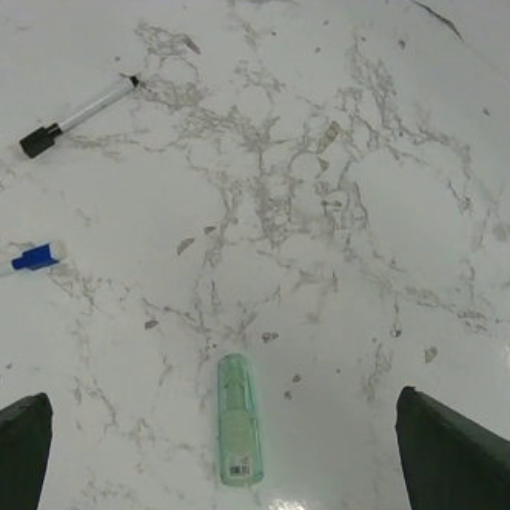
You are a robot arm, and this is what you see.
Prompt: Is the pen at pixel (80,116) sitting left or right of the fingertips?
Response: Left.

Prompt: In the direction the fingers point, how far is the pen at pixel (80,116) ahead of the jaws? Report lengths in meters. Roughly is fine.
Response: Around 0.35 meters.

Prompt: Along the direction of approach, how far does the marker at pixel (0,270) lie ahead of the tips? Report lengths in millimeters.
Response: Around 249 millimeters.

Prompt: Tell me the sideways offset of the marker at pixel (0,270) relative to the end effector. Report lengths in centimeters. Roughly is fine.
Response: Left 17 centimeters.

